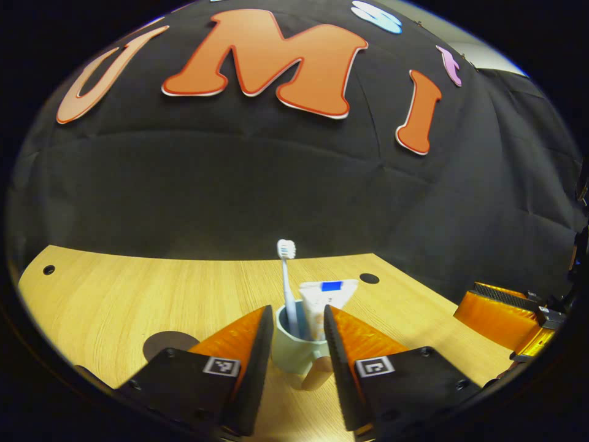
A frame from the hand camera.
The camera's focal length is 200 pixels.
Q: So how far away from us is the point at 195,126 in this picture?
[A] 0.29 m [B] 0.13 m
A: [A]
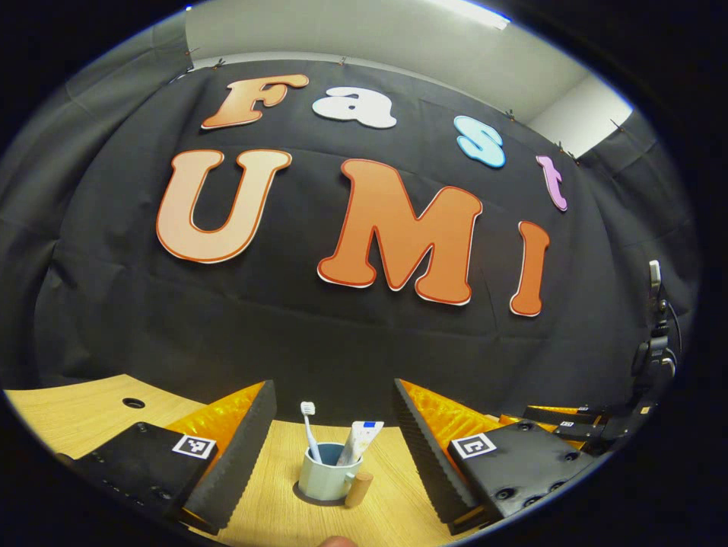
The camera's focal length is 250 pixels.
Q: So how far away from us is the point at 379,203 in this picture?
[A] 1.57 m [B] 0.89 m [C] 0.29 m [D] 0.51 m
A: [D]
